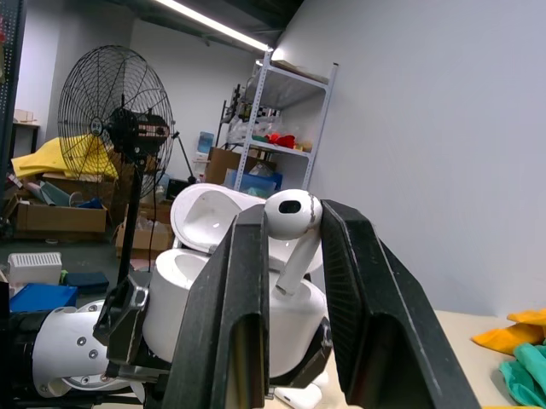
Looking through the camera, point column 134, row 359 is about 0.138 m away.
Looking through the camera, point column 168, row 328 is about 0.129 m away.
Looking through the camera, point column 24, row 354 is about 0.218 m away.
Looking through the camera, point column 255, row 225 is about 0.082 m away.
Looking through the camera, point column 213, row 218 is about 0.154 m away.
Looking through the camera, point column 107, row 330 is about 0.139 m away.
